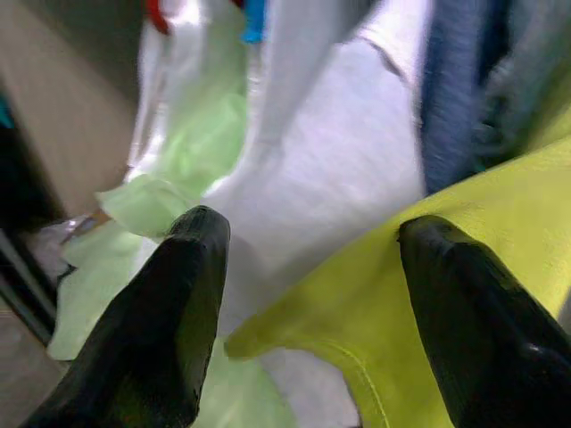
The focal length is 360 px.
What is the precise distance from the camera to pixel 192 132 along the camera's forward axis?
0.696ft

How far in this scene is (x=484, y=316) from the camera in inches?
2.50

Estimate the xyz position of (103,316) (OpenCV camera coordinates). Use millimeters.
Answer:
(-31, 18, 62)

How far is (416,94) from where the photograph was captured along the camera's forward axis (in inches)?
4.00

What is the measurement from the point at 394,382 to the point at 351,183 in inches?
2.57

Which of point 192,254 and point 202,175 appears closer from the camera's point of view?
point 192,254

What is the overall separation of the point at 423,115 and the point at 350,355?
79 millimetres

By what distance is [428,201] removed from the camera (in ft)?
0.343

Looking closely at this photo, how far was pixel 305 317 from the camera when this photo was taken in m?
0.115

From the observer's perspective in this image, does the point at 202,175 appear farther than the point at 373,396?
Yes

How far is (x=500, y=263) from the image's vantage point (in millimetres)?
72

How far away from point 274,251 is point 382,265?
0.034 m

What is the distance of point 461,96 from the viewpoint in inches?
4.25

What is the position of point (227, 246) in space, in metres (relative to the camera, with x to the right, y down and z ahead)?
(-0.016, 0.010, 0.100)

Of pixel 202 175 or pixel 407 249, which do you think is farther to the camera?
pixel 202 175

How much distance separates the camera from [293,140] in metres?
0.108

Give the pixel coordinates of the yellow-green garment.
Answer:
(384, 303)
